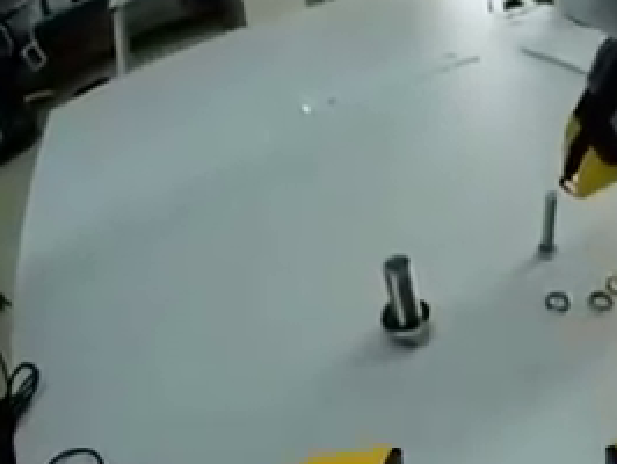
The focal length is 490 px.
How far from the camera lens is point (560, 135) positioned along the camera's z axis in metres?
0.492

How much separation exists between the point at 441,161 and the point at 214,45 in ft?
2.445

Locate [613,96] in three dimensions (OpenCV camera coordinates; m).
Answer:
(0.191, -0.091, 0.262)

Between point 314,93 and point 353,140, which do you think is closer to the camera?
point 353,140

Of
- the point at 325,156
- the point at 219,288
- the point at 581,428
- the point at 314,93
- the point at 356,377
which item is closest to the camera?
the point at 581,428

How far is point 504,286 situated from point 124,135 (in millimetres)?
653

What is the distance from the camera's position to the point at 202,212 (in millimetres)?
532

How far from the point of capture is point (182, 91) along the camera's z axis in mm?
853

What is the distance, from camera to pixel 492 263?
14.69 inches

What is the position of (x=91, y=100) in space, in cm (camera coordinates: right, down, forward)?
(-49.9, -26.8, 97.9)

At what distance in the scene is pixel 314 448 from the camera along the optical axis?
0.970ft

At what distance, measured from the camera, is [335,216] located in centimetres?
47.0

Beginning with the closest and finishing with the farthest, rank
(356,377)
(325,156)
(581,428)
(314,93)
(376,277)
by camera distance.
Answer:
1. (581,428)
2. (356,377)
3. (376,277)
4. (325,156)
5. (314,93)

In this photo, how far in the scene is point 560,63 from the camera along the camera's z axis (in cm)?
64.4

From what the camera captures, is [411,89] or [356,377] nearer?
[356,377]

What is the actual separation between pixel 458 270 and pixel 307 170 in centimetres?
22.8

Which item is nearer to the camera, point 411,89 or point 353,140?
point 353,140

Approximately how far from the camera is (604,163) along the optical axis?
26.1cm

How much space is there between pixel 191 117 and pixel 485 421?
2.068 feet

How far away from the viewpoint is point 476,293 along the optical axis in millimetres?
355

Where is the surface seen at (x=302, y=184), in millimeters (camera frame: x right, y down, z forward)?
(-7, -50, 525)

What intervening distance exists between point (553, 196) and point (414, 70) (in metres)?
0.435

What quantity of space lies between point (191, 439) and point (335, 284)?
17.1 cm
